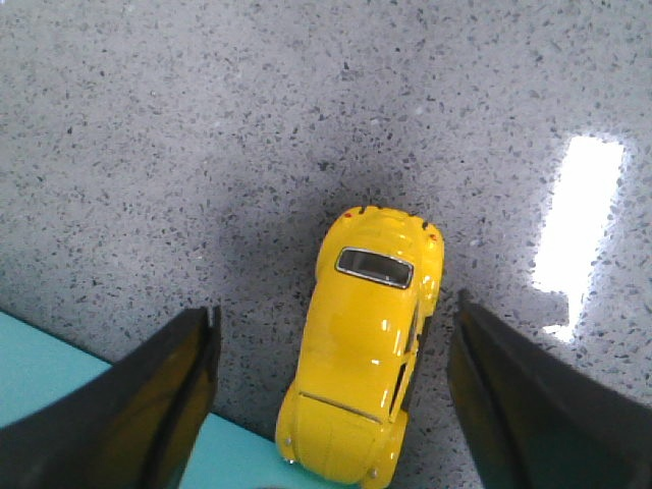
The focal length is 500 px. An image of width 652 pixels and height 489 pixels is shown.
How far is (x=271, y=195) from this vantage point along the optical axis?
0.22 m

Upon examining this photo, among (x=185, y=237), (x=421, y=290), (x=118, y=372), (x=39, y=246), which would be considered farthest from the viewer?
(x=39, y=246)

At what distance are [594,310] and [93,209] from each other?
0.730 feet

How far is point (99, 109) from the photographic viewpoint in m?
0.24

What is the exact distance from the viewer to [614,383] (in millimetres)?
185

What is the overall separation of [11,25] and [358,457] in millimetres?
262

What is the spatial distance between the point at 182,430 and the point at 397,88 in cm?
15.5

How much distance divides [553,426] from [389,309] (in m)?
0.09

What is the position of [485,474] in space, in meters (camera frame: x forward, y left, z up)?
(0.095, -0.030, -0.048)

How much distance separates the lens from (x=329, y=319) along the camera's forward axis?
17.1 centimetres

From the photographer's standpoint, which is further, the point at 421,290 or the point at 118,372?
the point at 421,290

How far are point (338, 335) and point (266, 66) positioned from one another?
0.400ft

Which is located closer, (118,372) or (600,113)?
(118,372)

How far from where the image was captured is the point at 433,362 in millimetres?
202

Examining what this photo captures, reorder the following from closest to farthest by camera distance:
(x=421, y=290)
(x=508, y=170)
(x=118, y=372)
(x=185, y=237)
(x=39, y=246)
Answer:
(x=118, y=372)
(x=421, y=290)
(x=508, y=170)
(x=185, y=237)
(x=39, y=246)

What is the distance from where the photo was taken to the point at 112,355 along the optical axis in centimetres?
23.9

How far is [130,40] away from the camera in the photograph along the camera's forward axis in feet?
0.78

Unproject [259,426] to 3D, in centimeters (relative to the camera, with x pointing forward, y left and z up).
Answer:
(22.0, 3.0, -9.0)

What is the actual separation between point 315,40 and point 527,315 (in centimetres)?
14.1

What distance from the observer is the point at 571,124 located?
0.19 metres

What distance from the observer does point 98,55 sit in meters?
0.24

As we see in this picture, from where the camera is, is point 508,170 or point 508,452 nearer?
point 508,452

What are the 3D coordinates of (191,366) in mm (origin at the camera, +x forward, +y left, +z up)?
(99, 27, -28)
